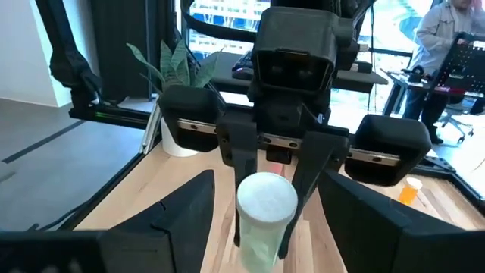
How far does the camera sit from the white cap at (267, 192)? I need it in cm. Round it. 11 centimeters
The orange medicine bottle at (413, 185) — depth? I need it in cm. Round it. 46 centimeters
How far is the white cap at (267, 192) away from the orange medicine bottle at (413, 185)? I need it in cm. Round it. 47 centimeters
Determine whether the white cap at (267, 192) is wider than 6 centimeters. no
